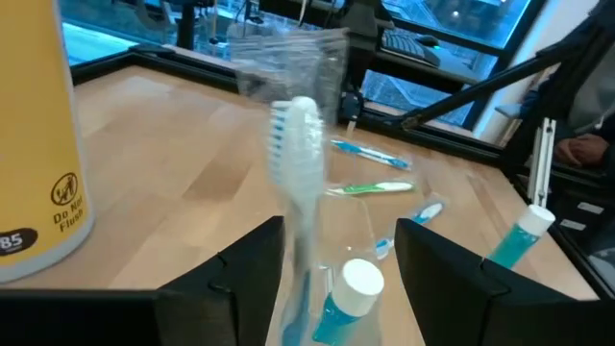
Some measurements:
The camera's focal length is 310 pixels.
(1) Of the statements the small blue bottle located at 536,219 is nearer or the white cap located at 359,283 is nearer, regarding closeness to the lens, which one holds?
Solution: The white cap is nearer.
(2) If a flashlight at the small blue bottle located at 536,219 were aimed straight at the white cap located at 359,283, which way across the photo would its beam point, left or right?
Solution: Left.
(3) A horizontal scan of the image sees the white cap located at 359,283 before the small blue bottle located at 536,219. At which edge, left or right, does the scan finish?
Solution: Right.
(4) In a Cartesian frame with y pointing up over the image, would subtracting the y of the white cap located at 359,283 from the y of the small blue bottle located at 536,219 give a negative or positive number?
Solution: Positive.
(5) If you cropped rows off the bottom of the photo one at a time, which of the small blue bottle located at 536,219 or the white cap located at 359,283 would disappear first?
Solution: The white cap.
